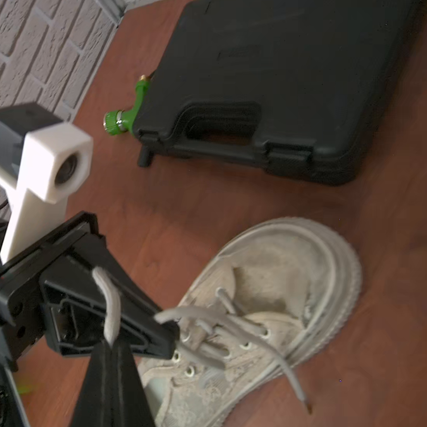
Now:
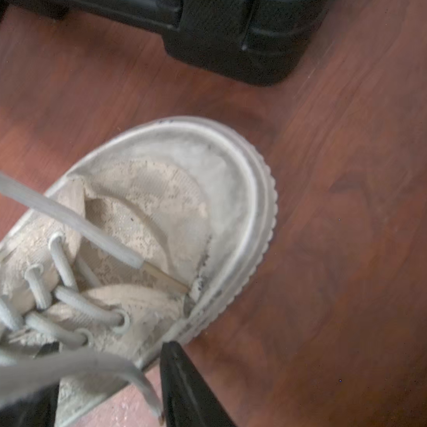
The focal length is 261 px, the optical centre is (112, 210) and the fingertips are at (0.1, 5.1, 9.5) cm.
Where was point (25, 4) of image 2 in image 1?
[165, 154]
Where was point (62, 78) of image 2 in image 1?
[196, 192]
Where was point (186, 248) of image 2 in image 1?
[296, 290]
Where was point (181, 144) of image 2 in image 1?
[283, 236]
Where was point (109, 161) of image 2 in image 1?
[242, 247]
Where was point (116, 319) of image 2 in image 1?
[263, 331]
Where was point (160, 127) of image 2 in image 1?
[269, 227]
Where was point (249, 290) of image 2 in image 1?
[358, 319]
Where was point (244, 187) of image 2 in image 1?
[324, 256]
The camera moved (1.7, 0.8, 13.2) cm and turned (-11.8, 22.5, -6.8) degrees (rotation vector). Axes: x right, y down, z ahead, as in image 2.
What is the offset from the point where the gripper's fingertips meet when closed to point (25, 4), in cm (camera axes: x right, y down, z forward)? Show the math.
Same point in image 1: (165, 154)
Lens distortion: small, but non-square pixels can throw off triangulation
Depth by eye ≈ 20.0 cm
Right of the camera ≈ -6.7 cm
Down from the camera ≈ -14.7 cm
Offset = (right, down, depth) - fingertips = (-6.7, -14.7, 20.0) - (0.1, 5.1, 9.5) = (-6.8, -19.8, 10.5) cm
Between the fingers? no
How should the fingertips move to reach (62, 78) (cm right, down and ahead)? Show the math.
Same point in image 1: (196, 192)
Lens distortion: small, but non-square pixels can throw off triangulation
Depth by eye ≈ 18.8 cm
Right of the camera ≈ -3.6 cm
Down from the camera ≈ -8.9 cm
Offset = (right, down, depth) - fingertips = (-3.6, -8.9, 18.8) - (0.1, 5.1, 9.5) = (-3.7, -14.0, 9.3) cm
Between the fingers? no
